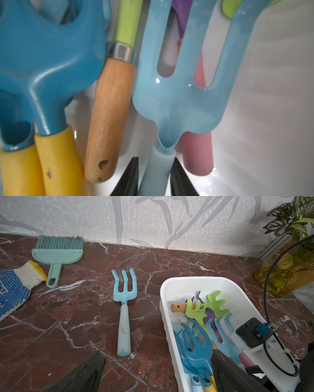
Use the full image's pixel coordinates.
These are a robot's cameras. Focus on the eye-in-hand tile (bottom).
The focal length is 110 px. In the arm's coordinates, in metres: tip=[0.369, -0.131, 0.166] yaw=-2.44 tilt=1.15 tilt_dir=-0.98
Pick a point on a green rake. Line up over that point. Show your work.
Green rake: pixel (197, 309)
Spot straight below the gripper: (138, 371)
Offset right in the picture ≈ 0.144 m
Offset up in the picture ≈ 0.133 m
Picture right, in the arm's axes = (cos(yaw), sin(yaw)) = (cos(-2.44), sin(-2.44)) = (-0.764, -0.645)
Picture up, in the arm's axes = (-sin(yaw), cos(yaw)) = (0.645, -0.764)
Move = offset right × picture right + offset up × picture up = 0.144 × (-0.764, -0.645) + 0.133 × (0.645, -0.764) = (-0.024, -0.194) m
Goal = tip + move = (0.369, -0.131) + (-0.024, -0.194) = (0.345, -0.325) m
Distance to move = √((-0.024)² + (-0.194)²) = 0.195 m
Lined up already (within 0.02 m)? 0.195 ≥ 0.02, so no
